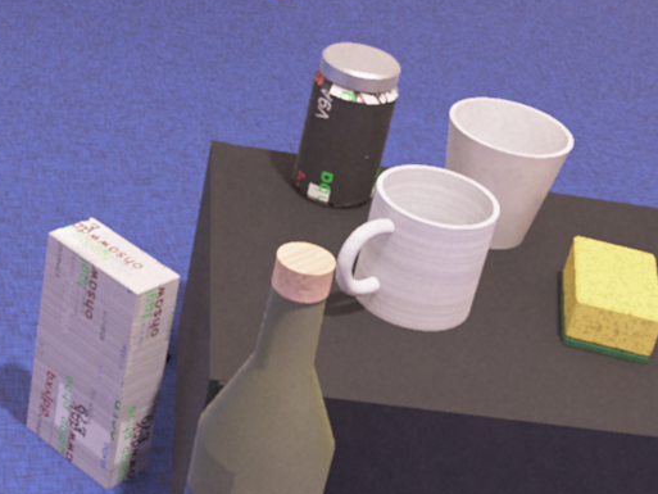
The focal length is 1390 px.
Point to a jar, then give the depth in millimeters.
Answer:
(346,125), 987 millimeters

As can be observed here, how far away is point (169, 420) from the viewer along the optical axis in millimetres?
1058

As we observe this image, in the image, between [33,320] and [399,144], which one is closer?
[33,320]

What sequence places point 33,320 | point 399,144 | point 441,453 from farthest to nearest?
point 399,144
point 33,320
point 441,453

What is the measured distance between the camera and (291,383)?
72.7 cm

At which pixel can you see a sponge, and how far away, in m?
(611,300), 0.912 m

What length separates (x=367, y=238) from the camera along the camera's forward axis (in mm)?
866

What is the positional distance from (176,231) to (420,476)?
509mm

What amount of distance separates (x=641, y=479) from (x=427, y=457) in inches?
5.48

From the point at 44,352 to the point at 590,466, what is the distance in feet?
1.264

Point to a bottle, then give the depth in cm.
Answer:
(266, 433), 72.9 cm

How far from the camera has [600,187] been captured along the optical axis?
5.155 feet

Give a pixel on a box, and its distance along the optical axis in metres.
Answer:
[100,350], 0.935 metres

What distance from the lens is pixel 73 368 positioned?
0.960m

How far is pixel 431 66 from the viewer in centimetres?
178.4

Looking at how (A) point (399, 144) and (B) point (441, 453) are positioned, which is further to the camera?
(A) point (399, 144)

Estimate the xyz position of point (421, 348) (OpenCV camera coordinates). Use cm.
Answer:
(5.9, 6.5, 88.6)

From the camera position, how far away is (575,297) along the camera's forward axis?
917 mm

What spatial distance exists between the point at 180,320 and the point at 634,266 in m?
0.389

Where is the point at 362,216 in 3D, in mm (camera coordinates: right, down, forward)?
(25, -23, 1022)

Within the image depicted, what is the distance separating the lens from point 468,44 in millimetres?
1879
